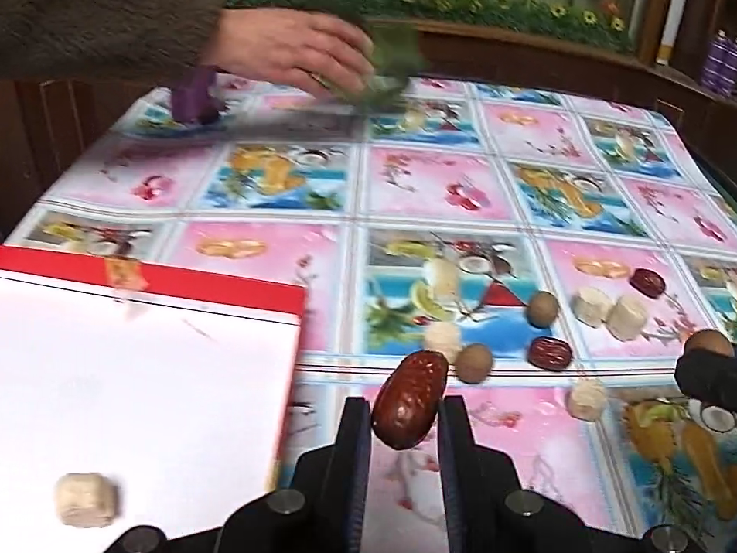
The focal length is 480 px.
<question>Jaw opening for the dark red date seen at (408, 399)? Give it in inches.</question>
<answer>0.6 in</answer>
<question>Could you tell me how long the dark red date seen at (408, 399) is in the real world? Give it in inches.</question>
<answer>1.1 in</answer>
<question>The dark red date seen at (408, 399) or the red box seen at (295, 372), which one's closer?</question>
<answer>the dark red date</answer>
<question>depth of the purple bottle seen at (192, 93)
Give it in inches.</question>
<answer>18.8 in</answer>
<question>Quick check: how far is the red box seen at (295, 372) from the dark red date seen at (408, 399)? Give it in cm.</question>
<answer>15.5 cm</answer>
